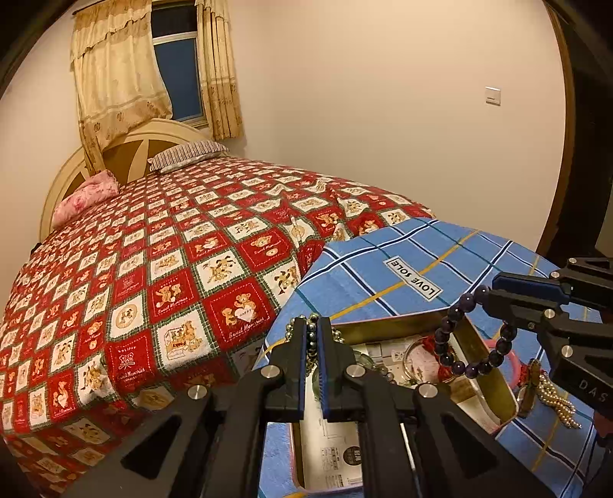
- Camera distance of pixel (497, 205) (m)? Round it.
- Around 0.97 m.
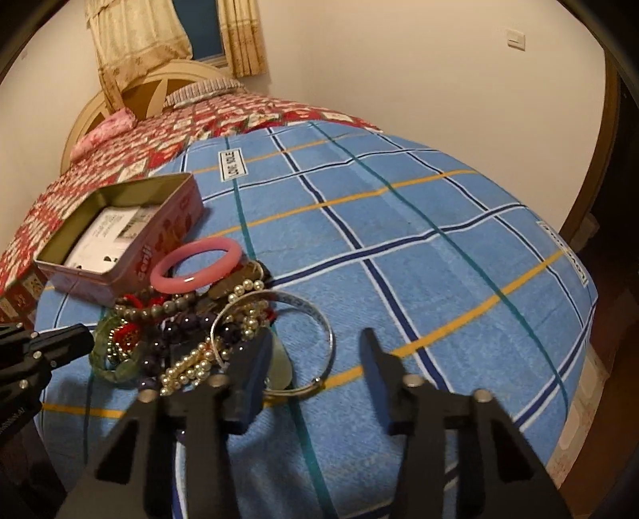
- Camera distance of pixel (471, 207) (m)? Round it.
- Around 0.21 m.
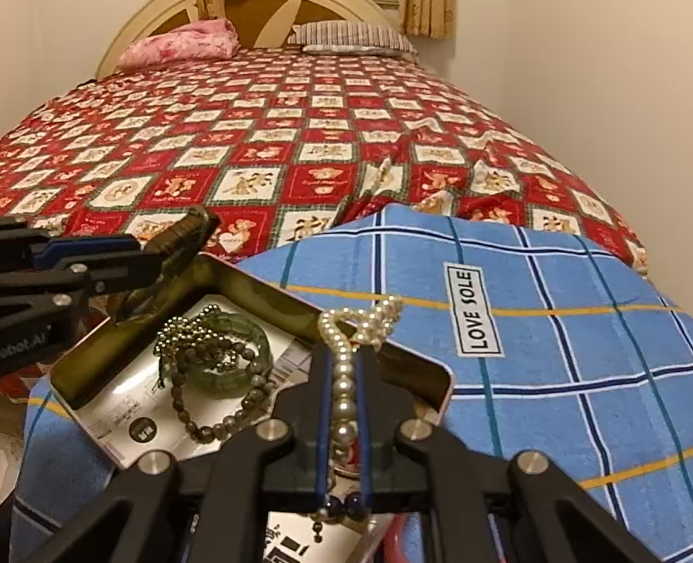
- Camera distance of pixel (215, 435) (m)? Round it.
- Around 0.20 m.
